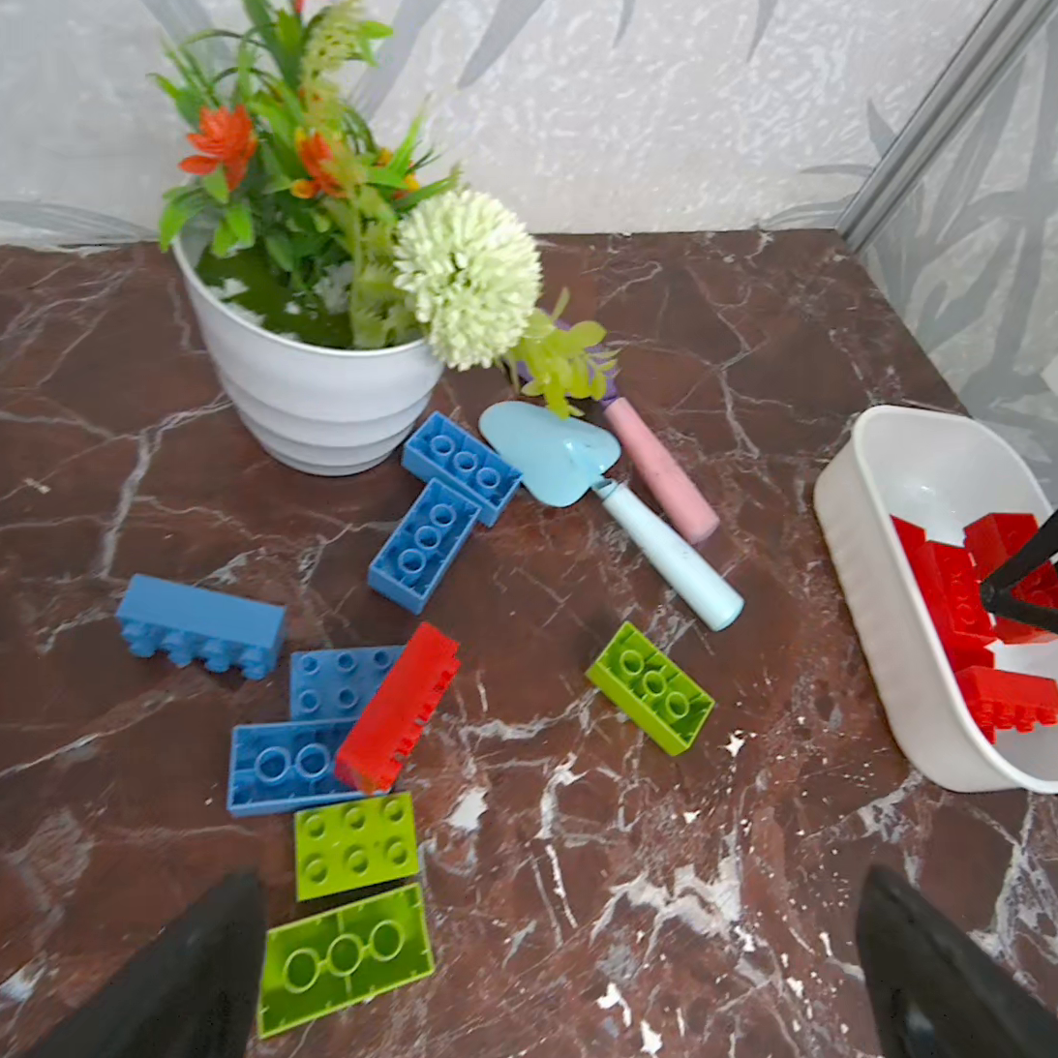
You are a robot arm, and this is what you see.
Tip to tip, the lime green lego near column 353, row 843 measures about 4.8 cm.
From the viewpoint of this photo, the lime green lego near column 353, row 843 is 27.3 cm away.
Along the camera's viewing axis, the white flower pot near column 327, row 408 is 29.9 cm out.
